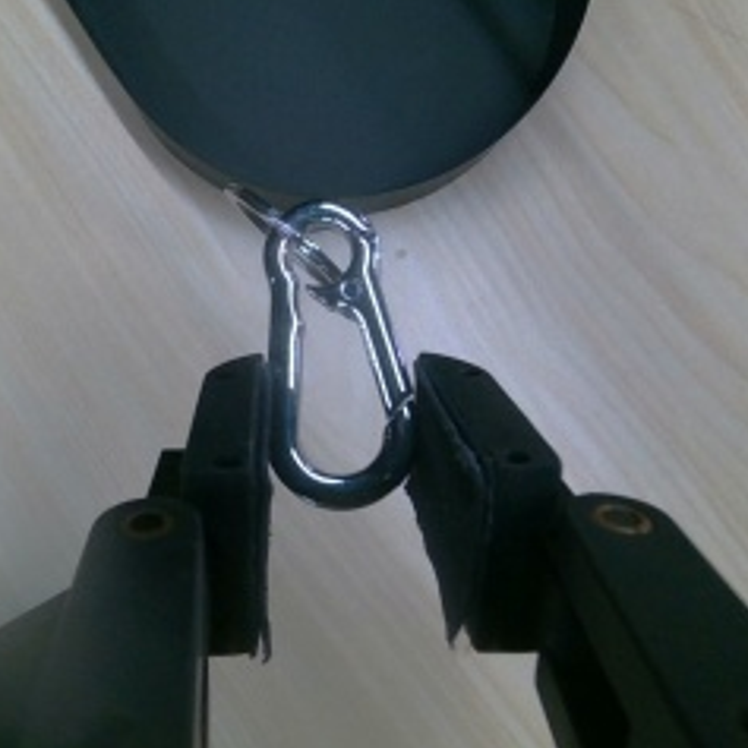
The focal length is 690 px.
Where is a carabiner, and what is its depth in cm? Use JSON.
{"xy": [348, 295], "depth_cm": 10.8}
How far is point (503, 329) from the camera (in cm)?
23.2
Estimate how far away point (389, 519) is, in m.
0.23
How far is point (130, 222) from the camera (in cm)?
23.1
